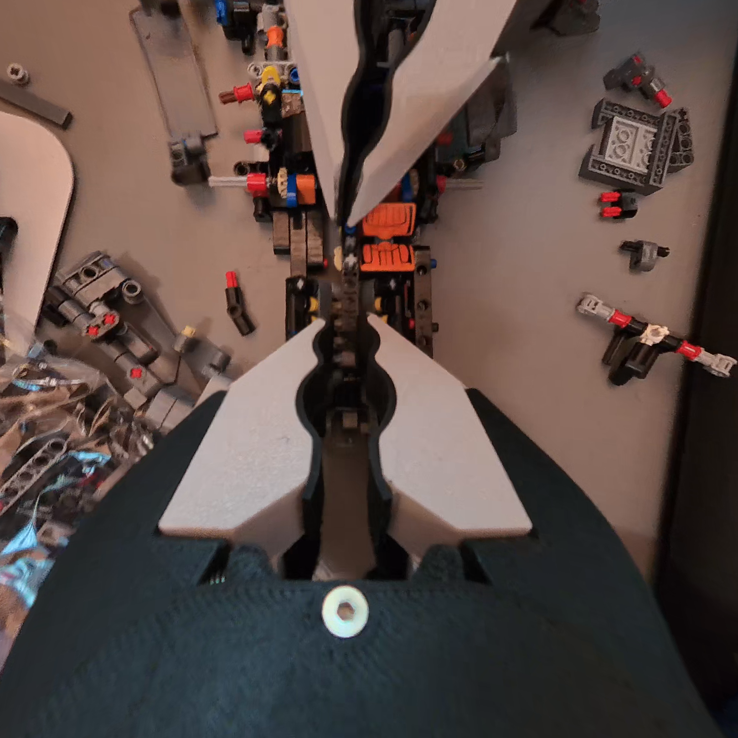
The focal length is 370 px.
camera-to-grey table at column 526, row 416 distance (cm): 20.0
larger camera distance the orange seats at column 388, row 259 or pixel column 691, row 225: pixel column 691, row 225
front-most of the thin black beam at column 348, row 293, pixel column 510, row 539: pixel column 510, row 539
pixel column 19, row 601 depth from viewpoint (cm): 13.7
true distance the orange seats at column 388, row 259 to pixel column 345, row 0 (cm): 8.3
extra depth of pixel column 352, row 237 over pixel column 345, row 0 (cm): 6.1
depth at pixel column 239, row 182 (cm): 16.0
